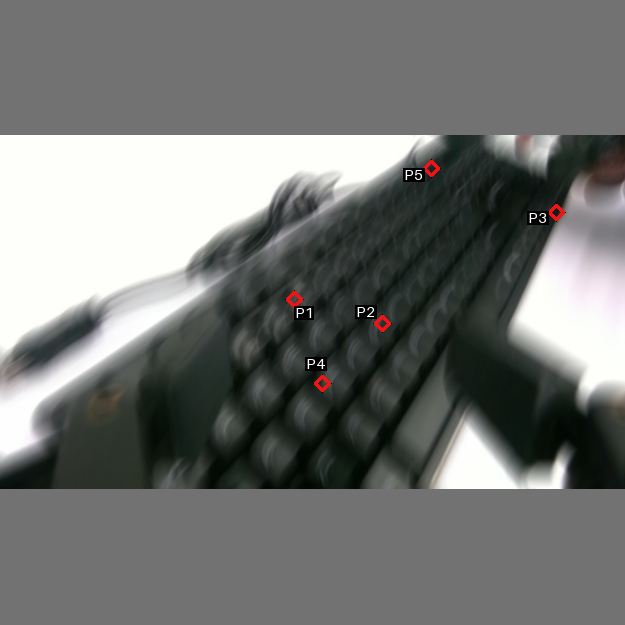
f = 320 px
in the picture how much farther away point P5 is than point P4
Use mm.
138 millimetres
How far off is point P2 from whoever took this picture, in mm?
161 millimetres
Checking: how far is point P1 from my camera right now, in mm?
160 millimetres
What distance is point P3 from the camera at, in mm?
275 millimetres
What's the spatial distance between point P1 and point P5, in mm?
197 millimetres
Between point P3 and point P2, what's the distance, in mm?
229 millimetres
